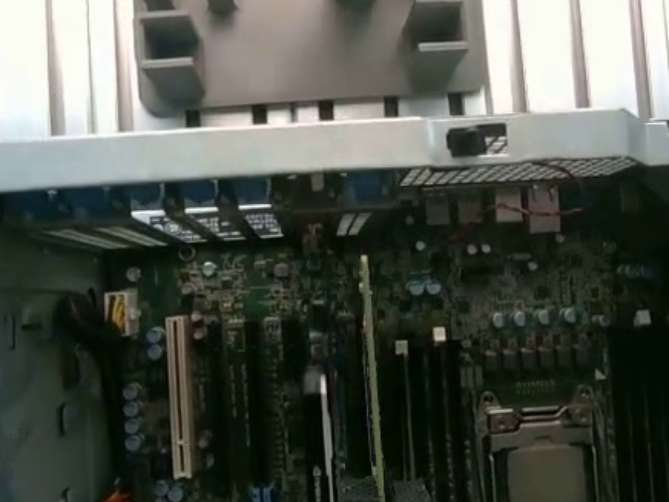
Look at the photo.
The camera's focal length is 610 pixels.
the depth at the spot at pixel (496, 145)?
(A) 0.198 m
(B) 0.092 m
(C) 0.020 m
(D) 0.043 m
Answer:
A
the depth at the spot at pixel (494, 231)?
(A) 0.344 m
(B) 0.175 m
(C) 0.482 m
(D) 0.245 m
Answer:
A
the depth at the spot at pixel (473, 269)?
(A) 0.242 m
(B) 0.341 m
Answer:
B
the depth at the spot at pixel (109, 384)?
(A) 0.195 m
(B) 0.324 m
Answer:
B
the depth at the spot at pixel (85, 277)?
(A) 0.598 m
(B) 1.136 m
(C) 0.315 m
Answer:
C
the depth at the spot at pixel (620, 281)?
(A) 0.186 m
(B) 0.647 m
(C) 0.347 m
Answer:
C
